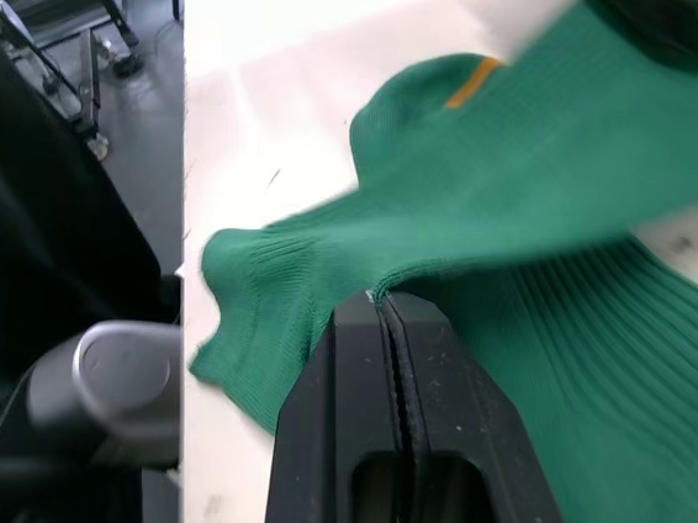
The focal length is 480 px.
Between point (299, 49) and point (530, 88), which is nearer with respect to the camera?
point (530, 88)

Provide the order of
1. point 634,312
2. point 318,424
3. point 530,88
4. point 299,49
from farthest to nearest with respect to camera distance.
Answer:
point 299,49
point 530,88
point 634,312
point 318,424

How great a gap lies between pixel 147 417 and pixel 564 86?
284mm

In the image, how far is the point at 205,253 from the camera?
175 mm

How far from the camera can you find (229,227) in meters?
0.19

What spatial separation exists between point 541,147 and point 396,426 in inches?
5.12

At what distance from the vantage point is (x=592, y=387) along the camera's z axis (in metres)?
0.12

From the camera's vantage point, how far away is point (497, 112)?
177 millimetres

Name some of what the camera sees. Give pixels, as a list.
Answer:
- green fabric (525,195)

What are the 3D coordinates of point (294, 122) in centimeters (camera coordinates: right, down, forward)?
(-2.6, -6.6, 22.8)

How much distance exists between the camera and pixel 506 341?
4.99 inches

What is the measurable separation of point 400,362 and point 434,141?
0.13m

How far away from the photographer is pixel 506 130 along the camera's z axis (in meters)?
0.17

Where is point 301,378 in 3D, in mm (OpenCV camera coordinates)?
(-7, 17, 69)

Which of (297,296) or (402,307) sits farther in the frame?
(297,296)

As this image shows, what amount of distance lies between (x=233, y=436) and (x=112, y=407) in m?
0.18

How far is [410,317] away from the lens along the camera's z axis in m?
0.08

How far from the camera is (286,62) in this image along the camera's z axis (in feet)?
0.86
